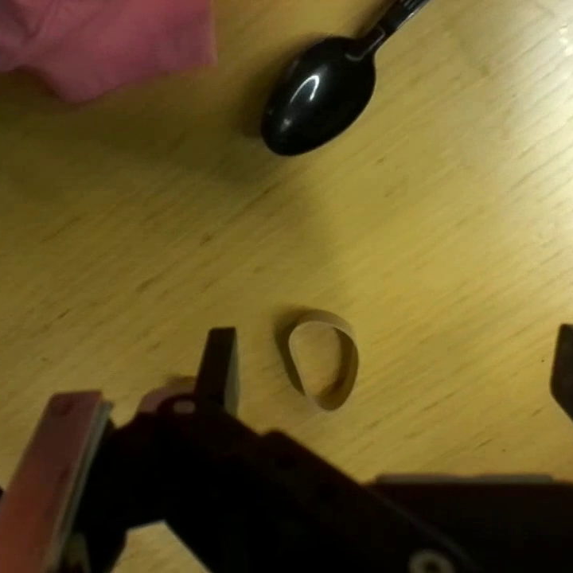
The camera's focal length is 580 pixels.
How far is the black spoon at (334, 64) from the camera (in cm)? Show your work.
Physical span ≈ 3.1 cm
Opposite edges: (310, 47), (373, 91)
Apparent span = √((373 - 310)² + (91 - 47)²) = 77 px
Distance from the camera = focal length · physical span / apparent span = 580 · 3.1 / 77 = 23.4 cm
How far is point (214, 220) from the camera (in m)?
0.274
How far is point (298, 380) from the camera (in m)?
0.297
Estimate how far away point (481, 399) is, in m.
0.296
